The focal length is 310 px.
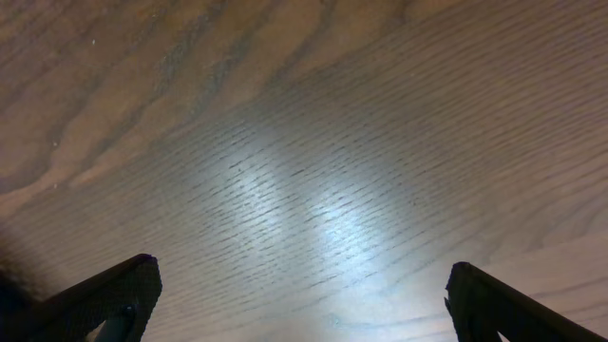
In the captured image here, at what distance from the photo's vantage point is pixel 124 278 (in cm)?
8.1

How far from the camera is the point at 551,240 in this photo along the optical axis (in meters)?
0.209

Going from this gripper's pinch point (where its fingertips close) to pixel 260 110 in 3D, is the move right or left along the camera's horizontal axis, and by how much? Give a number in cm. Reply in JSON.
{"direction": "left", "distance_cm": 2.2}

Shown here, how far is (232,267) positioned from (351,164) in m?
0.117

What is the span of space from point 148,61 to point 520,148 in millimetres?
213

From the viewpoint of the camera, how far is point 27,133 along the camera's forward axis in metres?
0.180

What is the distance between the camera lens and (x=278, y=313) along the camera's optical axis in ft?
0.814

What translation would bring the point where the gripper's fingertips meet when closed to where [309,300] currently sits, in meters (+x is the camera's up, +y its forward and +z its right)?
(-0.068, 0.146, 0.006)

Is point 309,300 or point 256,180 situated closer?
point 256,180

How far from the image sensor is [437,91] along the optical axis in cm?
16.5

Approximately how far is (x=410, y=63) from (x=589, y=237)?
17.9cm

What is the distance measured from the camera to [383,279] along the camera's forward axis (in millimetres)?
229

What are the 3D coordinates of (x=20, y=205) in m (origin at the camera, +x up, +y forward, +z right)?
(-0.024, 0.204, -0.187)

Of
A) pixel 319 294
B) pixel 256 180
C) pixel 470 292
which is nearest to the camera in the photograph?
pixel 470 292

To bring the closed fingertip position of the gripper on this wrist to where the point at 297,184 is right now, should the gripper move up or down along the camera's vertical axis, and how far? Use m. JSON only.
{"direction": "up", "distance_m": 0.025}

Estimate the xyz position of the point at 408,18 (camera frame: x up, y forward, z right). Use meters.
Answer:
(0.073, 0.149, 0.052)

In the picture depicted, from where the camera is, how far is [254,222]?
0.207 meters

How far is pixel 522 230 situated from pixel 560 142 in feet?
0.208

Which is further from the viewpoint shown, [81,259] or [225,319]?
[225,319]

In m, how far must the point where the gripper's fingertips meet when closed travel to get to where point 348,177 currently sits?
0.103

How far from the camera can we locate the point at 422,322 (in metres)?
0.250

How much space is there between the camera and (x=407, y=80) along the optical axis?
0.162 meters

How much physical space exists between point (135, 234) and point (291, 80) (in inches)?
5.98

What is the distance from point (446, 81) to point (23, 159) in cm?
25.2

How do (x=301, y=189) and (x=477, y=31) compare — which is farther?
(x=301, y=189)

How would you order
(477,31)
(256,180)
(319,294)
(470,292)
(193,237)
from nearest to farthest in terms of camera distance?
(470,292) < (477,31) < (256,180) < (193,237) < (319,294)

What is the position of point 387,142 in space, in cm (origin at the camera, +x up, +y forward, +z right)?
(1.5, 17.9, 5.0)
